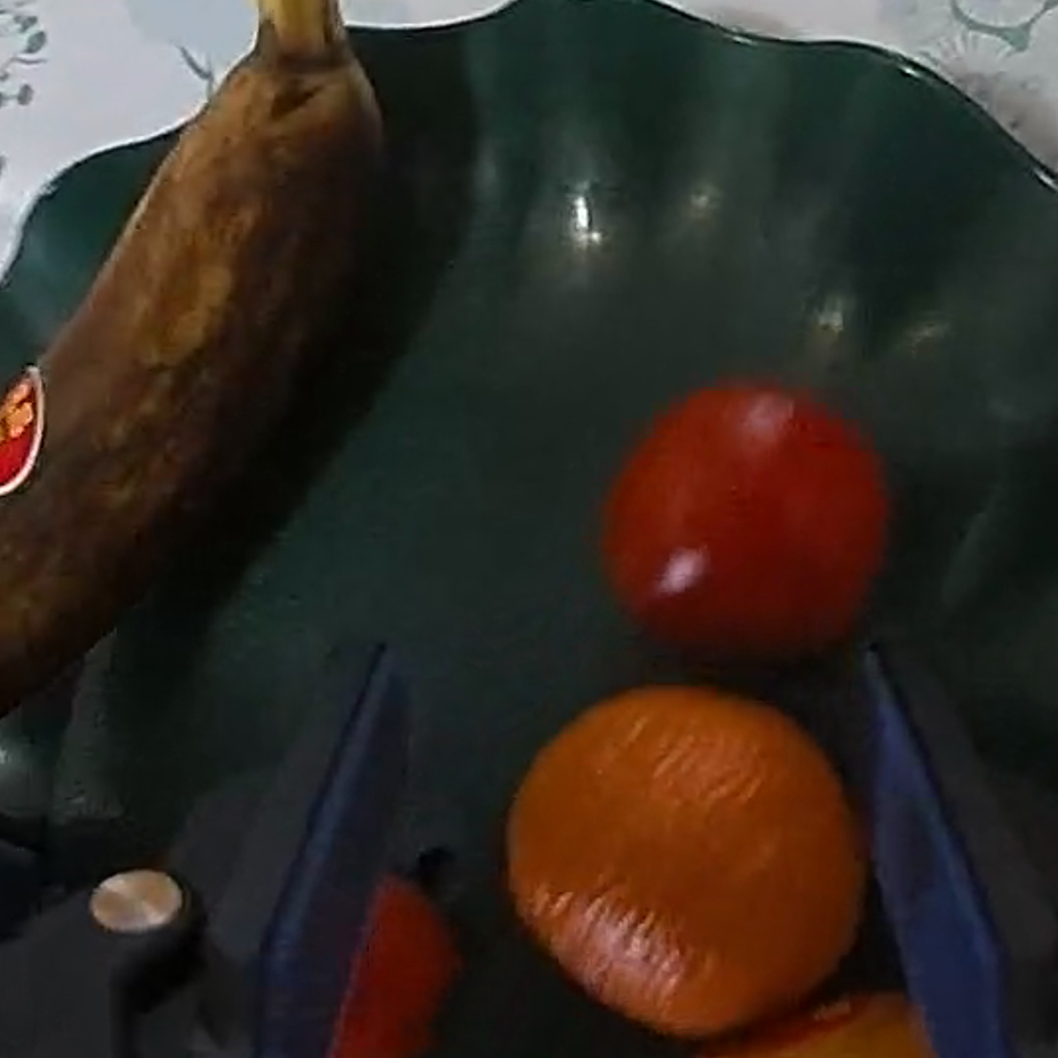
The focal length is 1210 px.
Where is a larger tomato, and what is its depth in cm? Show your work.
Pixel: (747, 516)
Edges: (621, 469), (873, 579)
Apparent size = √((873 - 621)² + (579 - 469)²) = 275 px
Actual size ≈ 3.1 cm
Distance from the camera = focal length · actual size / apparent size = 1210 · 3.1 / 275 = 13.6 cm
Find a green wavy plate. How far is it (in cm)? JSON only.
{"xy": [626, 204], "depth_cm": 16.4}
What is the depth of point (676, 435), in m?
0.137
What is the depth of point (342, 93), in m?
0.147
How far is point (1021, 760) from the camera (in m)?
0.134
